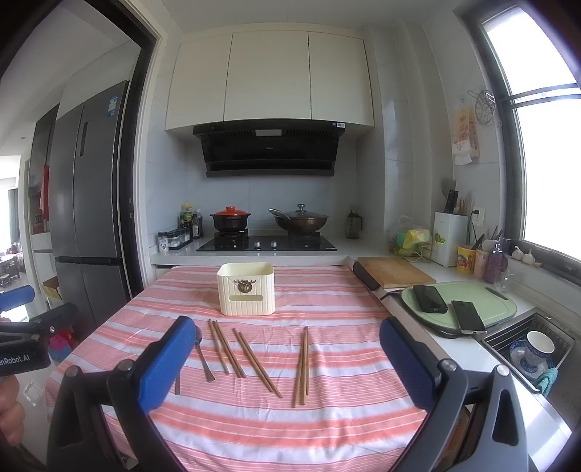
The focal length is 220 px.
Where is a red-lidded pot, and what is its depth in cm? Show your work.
Position in the image: (232, 218)
Endpoints: (213, 219), (247, 217)
Apparent size = √((247 − 213)² + (219 − 217)²) = 34 px
True size ≈ 20.4 cm
Depth = focal length × true size / apparent size = 220 × 20.4 / 34 = 132.0 cm
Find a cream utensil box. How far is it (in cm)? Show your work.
Position in the image: (245, 284)
Endpoints: (218, 289), (274, 288)
Apparent size = √((274 − 218)² + (289 − 288)²) = 56 px
True size ≈ 15.9 cm
Depth = focal length × true size / apparent size = 220 × 15.9 / 56 = 62.5 cm
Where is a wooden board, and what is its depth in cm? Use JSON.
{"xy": [392, 272], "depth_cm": 75.1}
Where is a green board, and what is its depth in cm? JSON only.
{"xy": [471, 289], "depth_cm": 56.1}
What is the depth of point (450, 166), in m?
0.89
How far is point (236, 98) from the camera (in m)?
1.05
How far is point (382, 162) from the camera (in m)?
1.08
